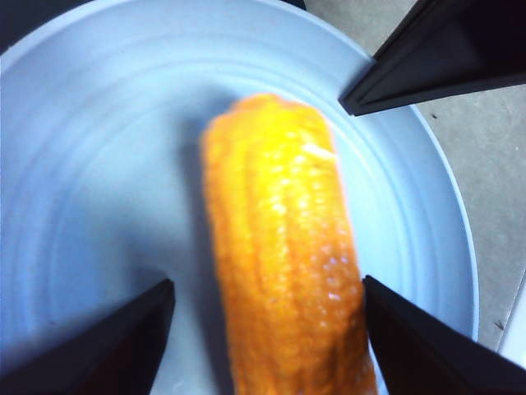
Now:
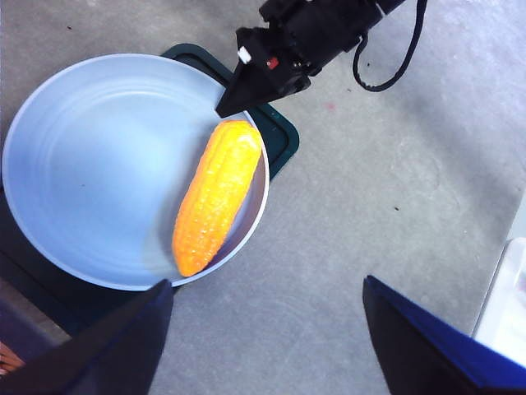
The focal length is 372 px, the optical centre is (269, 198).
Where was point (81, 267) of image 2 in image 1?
out of view
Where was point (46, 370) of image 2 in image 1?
on the gripper
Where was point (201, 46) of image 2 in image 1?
out of view
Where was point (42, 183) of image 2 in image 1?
out of view
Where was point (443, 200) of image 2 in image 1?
[491, 107]
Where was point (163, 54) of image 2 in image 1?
out of view
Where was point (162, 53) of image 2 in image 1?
out of view
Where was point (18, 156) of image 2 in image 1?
out of view
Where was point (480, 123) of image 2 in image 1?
out of view
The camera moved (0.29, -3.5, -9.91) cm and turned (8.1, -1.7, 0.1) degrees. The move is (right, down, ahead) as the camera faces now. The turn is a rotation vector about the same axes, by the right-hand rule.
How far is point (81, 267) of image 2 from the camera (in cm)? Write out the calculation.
Same point in image 1: out of view, so can't triangulate
Depth by eye ≈ 26.7 cm
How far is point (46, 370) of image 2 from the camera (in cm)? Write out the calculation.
Same point in image 1: it moves with the camera, so can't triangulate
Depth by eye ≈ 7.2 cm
